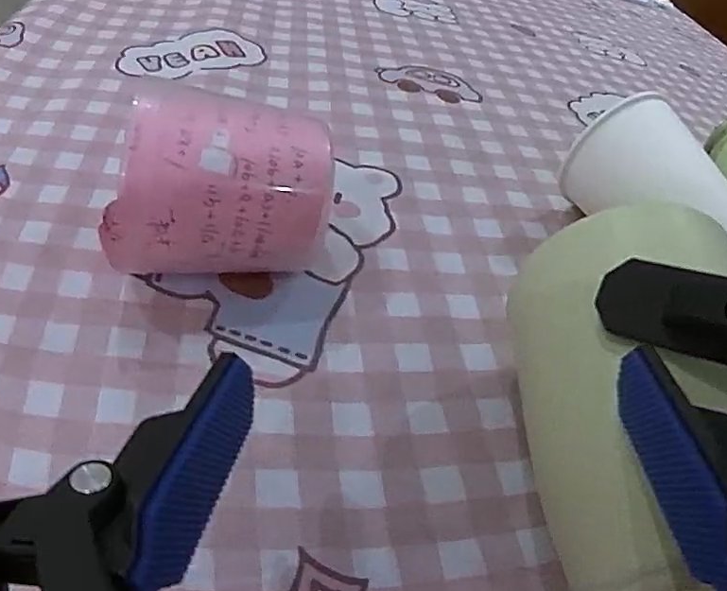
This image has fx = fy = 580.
Question: How far back from the lens is point (232, 520) (centimetres)? Tell me briefly.
Answer: Somewhere near 15 cm.

Question: Work out which of point (213, 281) and point (409, 544) is closer to the camera. Tell me briefly.
Answer: Point (409, 544) is in front.

Question: Find how much deeper point (350, 161) is than point (64, 343) in this image. Use centimetres. Tell me briefly.
Answer: Approximately 10 cm.

Question: Camera distance of point (465, 289) (centimetres)? Tell me briefly.
Answer: Point (465, 289) sits about 22 cm away.

Question: From the viewpoint of this shot, is point (409, 446) under 7 cm away? Return a boolean.
Answer: false

Question: distance from point (409, 446) to point (64, 343) (centimetres)? Tell me briefly.
Answer: Roughly 11 cm.

